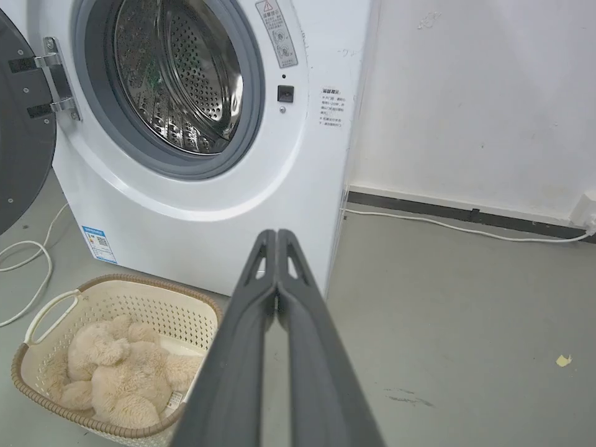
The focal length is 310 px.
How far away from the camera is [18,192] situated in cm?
47.6

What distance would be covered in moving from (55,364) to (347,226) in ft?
2.585

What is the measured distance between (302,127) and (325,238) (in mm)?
185

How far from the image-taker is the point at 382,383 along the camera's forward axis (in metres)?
0.586

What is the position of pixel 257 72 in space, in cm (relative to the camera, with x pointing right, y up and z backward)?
(-5.5, 20.4, -40.6)

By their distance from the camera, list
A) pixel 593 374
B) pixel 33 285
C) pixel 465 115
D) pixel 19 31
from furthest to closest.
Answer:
pixel 465 115 > pixel 33 285 > pixel 593 374 > pixel 19 31

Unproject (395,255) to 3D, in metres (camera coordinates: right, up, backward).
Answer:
(0.269, -0.088, -0.878)

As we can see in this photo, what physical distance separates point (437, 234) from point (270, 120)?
0.719 meters

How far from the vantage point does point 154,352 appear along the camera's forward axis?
1.614 feet

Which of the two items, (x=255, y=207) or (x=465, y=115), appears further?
(x=465, y=115)

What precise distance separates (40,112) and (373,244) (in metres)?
0.831

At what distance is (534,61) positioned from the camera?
74.2cm

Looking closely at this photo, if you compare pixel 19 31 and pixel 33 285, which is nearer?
pixel 19 31

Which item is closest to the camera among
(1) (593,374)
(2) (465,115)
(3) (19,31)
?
(3) (19,31)

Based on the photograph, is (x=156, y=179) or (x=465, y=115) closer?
(x=156, y=179)

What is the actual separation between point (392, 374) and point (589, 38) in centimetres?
84.8

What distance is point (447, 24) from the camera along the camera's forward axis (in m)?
0.741

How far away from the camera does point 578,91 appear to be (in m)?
0.754

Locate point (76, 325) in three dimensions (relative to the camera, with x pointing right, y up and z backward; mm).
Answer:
(-402, -185, -513)

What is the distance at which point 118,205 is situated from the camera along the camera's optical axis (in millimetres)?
603

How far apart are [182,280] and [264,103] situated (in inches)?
18.02

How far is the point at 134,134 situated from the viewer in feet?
1.776

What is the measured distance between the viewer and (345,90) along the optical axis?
1.233 ft
